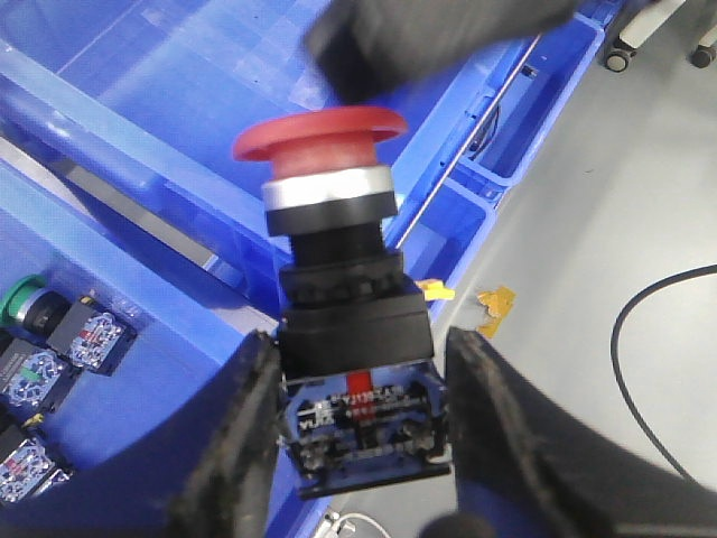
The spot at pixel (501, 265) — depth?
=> roughly 128.9cm
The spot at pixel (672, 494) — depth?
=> roughly 6.4cm
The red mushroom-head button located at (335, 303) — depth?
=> roughly 11.6cm
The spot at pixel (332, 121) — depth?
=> roughly 11.1cm
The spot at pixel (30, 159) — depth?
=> roughly 29.2cm
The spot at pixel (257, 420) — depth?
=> roughly 9.8cm
